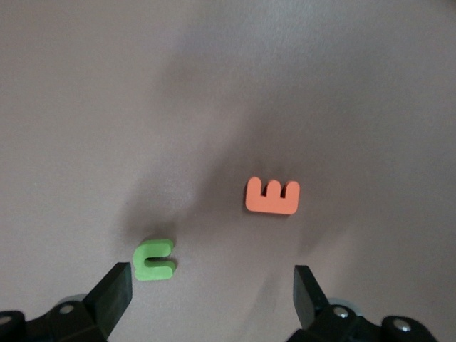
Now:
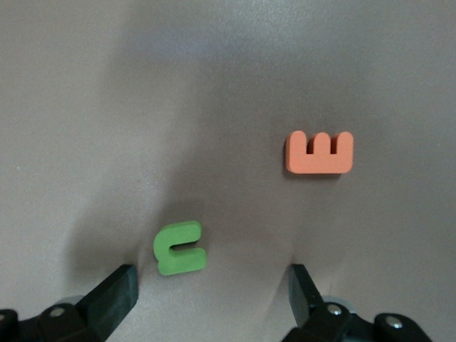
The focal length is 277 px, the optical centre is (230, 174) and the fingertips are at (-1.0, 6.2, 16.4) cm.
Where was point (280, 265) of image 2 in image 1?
[237, 281]
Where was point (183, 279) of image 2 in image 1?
[155, 285]
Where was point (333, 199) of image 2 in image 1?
[281, 234]
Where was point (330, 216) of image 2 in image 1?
[279, 248]
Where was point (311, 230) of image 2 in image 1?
[263, 257]
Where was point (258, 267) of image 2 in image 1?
[217, 282]
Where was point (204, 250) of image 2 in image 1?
[173, 263]
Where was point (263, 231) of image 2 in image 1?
[223, 253]
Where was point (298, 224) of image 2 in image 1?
[253, 251]
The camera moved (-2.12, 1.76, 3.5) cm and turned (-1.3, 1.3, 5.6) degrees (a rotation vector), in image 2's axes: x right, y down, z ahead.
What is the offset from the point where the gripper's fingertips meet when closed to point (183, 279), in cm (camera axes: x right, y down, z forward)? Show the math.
Same point in image 1: (155, 285)
Lens distortion: small
Corrected for the turn = (155, 285) rotated by (1.3, -1.3, -5.6) degrees = (160, 285)
Disparity in x = 160 - 183 = -23 px
Pixels from centre = 160 - 230 = -70 px
Depth = (focal length · move right - pixels from centre · move ahead) / disparity = (277 · (-2.12) - (-70) · 3.5) / (-23) = (-587.24 - (-245)) / (-23) = -342.24 / (-23) = 14.9 cm
Right of the camera = (x - centre x) · depth / focal length = (183 - 230) · 14.9 / 277 = -2.5 cm
Down from the camera = (y - centre y) · depth / focal length = (279 - 174) · 14.9 / 277 = 5.6 cm
Offset = (right, down, depth) - fingertips = (-2.5, 5.6, 14.9) - (-1.0, 6.2, 16.4) = (-1.5, -0.6, -1.5) cm
Would closing now pinch that exact spot? yes
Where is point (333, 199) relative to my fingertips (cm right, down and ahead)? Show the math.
Same point in image 1: (281, 234)
Lens distortion: small
Corrected for the turn = (281, 234) rotated by (1.3, -1.3, -5.6) degrees = (280, 222)
Disparity in x = 280 - 333 = -53 px
Pixels from centre = 280 - 230 = 50 px
Depth = (focal length · move right - pixels from centre · move ahead) / disparity = (277 · (-2.12) - 50 · 3.5) / (-53) = (-587.24 - 175) / (-53) = -762.24 / (-53) = 14.4 cm
Right of the camera = (x - centre x) · depth / focal length = (333 - 230) · 14.4 / 277 = 5.4 cm
Down from the camera = (y - centre y) · depth / focal length = (199 - 174) · 14.4 / 277 = 1.3 cm
Offset = (right, down, depth) - fingertips = (5.4, 1.3, 14.4) - (-1.0, 6.2, 16.4) = (6.4, -4.9, -2.0) cm
Would closing now pinch that exact spot? no
